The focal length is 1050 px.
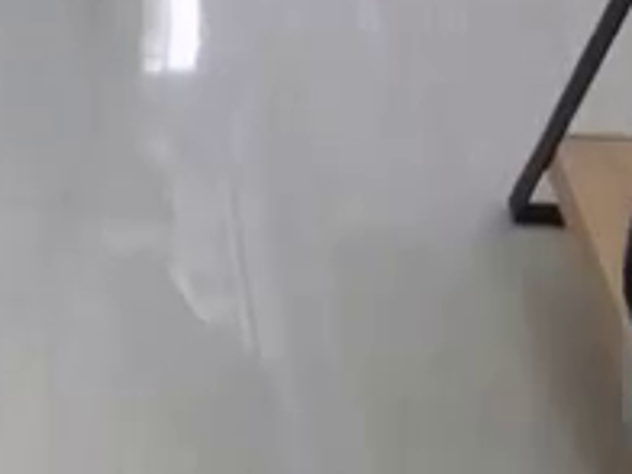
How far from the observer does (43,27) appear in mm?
465

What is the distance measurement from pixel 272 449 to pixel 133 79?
0.18m

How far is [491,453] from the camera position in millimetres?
379

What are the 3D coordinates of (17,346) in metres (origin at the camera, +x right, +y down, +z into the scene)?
(-0.105, 0.038, 0.363)

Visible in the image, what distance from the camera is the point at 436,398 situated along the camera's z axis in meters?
0.39

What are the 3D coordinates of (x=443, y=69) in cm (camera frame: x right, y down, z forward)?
(5.8, -8.0, 50.2)

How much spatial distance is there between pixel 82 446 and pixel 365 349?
0.357 ft

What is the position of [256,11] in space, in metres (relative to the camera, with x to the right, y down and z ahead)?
(-0.029, -0.109, 0.501)

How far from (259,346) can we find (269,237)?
5.1 centimetres

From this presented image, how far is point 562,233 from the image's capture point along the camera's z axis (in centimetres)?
44.9

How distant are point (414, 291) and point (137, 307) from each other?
10.7cm

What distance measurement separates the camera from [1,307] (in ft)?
1.22

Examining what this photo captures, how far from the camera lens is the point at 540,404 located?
0.40m

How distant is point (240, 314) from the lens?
392 millimetres

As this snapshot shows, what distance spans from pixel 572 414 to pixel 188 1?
0.822 ft

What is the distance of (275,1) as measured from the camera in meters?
0.51

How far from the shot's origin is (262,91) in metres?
0.47

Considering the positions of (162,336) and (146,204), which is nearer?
(162,336)

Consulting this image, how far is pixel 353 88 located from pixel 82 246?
0.501ft
